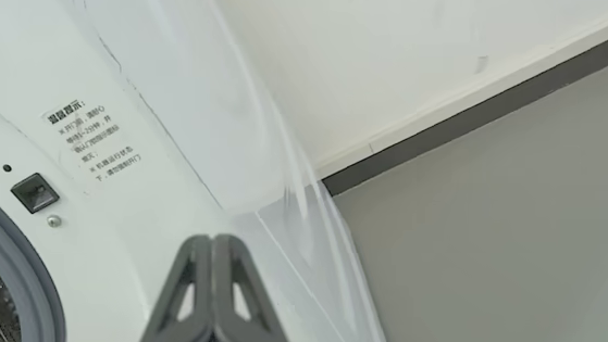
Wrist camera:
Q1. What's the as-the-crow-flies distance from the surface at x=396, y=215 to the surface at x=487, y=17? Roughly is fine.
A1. Close to 338 millimetres.

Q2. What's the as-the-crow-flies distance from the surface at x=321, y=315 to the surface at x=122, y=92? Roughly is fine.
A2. Close to 250 millimetres.

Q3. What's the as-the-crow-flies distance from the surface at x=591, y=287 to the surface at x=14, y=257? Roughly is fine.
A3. Close to 626 millimetres.

